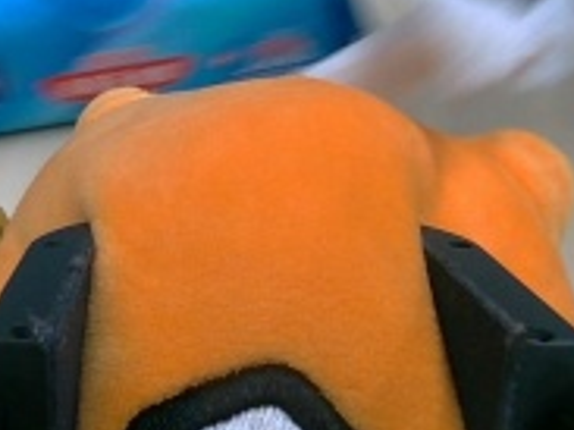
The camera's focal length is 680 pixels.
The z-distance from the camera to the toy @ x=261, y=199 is 9.4cm.
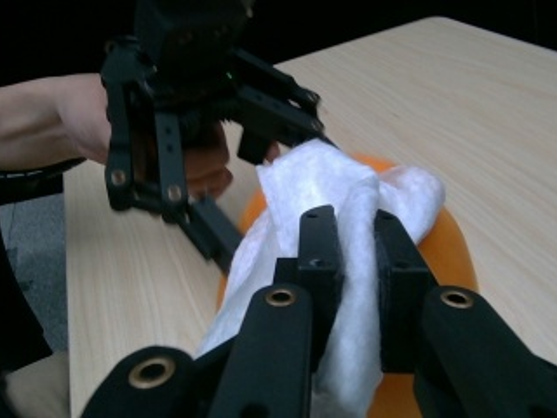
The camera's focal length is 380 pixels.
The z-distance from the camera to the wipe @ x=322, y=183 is 11.5cm.
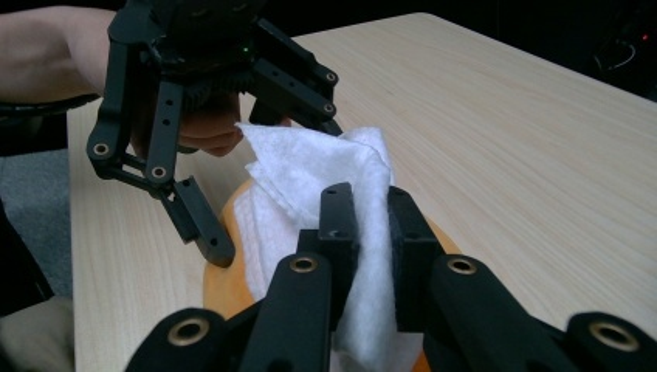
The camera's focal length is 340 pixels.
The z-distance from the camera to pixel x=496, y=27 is 140.0cm.
